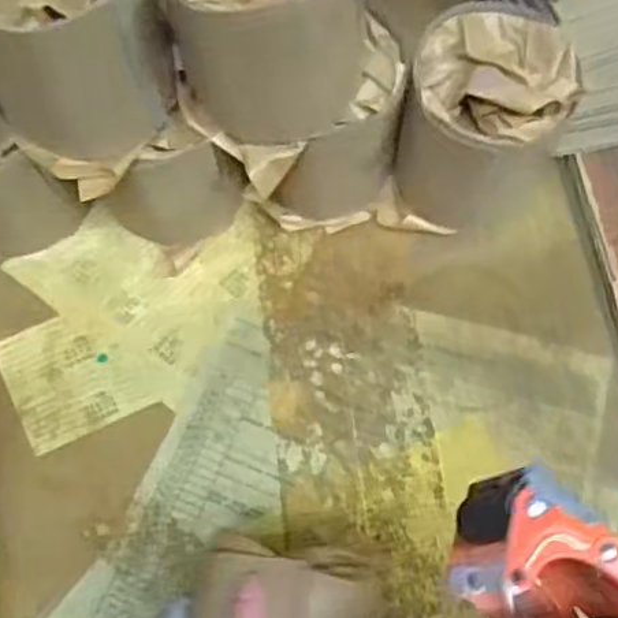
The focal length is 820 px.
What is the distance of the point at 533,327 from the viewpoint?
1.741ft

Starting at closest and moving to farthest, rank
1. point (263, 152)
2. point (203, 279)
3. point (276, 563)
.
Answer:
point (276, 563) < point (263, 152) < point (203, 279)

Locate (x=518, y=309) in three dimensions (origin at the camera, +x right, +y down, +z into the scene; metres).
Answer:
(0.138, 0.001, 0.536)

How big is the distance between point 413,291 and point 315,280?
0.065 meters

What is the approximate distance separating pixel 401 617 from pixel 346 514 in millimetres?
68

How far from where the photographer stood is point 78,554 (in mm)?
483

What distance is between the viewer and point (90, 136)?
452 mm

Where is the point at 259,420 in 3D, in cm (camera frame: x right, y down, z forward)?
(-3.0, 6.9, 49.6)

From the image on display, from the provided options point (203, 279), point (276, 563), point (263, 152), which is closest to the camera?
point (276, 563)

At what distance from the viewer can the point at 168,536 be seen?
0.479 metres

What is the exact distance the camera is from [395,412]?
0.500 metres

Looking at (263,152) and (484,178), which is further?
(484,178)

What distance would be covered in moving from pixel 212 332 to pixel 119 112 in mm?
142

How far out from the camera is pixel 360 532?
47.2 centimetres

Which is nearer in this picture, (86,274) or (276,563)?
(276,563)

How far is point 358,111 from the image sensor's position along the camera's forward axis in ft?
1.582

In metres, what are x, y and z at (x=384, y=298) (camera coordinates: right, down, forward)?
(0.050, -0.006, 0.537)

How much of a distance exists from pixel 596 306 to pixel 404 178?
153 mm

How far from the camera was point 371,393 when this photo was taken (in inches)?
19.89

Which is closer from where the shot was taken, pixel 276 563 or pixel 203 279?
pixel 276 563

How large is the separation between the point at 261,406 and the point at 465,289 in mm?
158

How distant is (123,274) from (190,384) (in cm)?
8.9

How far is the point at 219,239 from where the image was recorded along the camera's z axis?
55.1cm
